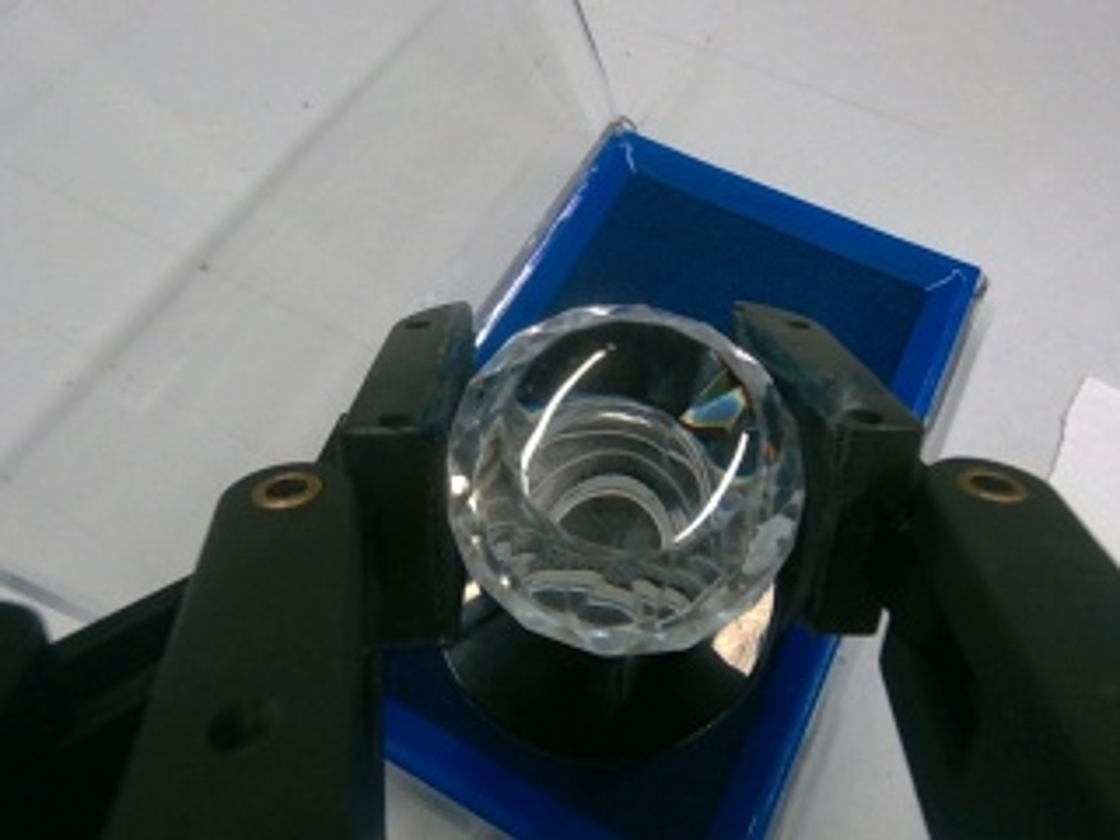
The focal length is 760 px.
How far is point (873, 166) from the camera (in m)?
0.185
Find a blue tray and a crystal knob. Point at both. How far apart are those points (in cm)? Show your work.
Blue tray: pixel (673, 236), depth ≈ 15.9 cm
Crystal knob: pixel (628, 498), depth ≈ 9.5 cm
Difference in the image plane ≈ 5.1 cm
Depth difference = 15.9 − 9.5 = 6.4 cm
Straight-line distance = √(difference in the image plane² + depth difference²) = √(5.1² + 6.4²) = 8.2 cm
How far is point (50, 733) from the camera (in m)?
0.060
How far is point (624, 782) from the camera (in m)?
0.115
